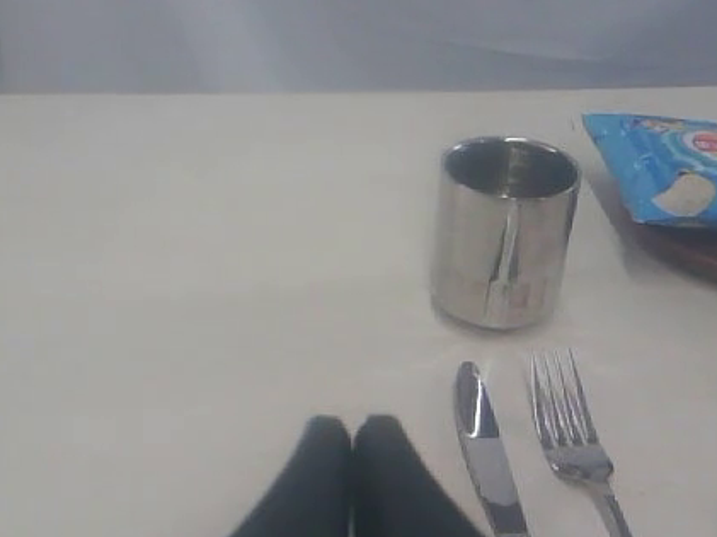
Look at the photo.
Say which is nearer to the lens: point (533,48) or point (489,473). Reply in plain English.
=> Should be point (489,473).
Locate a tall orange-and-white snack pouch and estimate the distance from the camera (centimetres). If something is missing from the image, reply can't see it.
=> can't see it
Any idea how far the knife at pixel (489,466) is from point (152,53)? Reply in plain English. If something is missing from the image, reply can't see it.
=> Best guess: 57.9 centimeters.
